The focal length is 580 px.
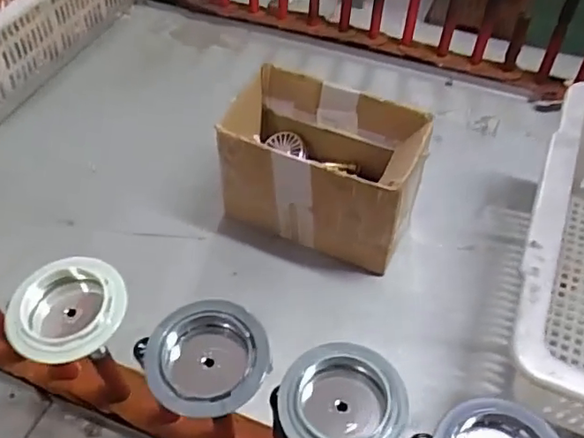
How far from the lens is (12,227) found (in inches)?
27.46

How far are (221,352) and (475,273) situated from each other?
0.38 meters

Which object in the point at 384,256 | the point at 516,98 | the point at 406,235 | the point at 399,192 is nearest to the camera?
the point at 399,192

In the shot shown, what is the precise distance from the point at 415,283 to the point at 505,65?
0.40 metres

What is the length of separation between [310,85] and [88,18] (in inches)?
18.29

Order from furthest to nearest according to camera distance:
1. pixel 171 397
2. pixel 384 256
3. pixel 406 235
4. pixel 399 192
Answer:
pixel 406 235 → pixel 384 256 → pixel 399 192 → pixel 171 397

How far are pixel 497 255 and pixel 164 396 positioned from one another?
0.46m

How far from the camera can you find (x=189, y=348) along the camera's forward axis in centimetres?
40.2

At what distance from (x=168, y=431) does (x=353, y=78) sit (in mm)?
571

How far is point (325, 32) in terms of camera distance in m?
0.92

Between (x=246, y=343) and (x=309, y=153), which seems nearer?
(x=246, y=343)

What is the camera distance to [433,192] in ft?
2.47

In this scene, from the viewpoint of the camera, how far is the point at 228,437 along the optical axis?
0.51 metres

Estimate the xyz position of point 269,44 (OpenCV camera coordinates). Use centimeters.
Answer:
(-3.6, -28.2, 93.0)

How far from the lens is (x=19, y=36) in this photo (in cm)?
78.6

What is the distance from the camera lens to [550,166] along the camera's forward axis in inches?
22.18

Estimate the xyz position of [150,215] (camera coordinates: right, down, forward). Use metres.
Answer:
(-0.177, -0.004, 0.719)

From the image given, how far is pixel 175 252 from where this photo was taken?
68.8 centimetres

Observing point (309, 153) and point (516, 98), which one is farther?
point (516, 98)

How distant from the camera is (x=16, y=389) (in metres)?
0.56

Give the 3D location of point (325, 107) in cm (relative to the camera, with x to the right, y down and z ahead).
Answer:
(3.9, -12.8, 65.9)

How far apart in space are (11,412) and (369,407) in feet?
1.20

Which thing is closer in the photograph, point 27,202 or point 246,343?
point 246,343
